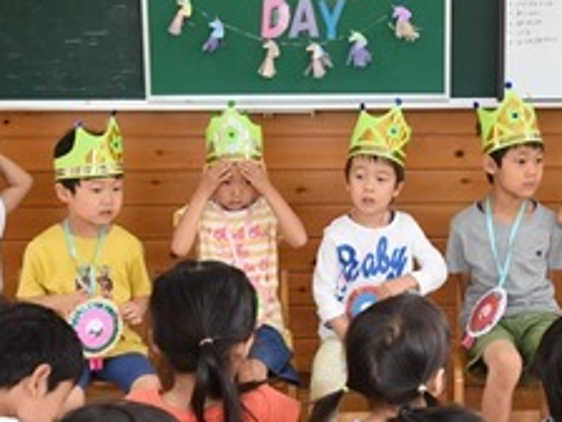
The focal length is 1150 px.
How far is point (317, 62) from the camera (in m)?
3.807
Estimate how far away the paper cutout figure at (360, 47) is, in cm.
378.9
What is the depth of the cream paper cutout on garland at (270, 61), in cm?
379.5
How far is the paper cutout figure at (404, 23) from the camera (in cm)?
378.3
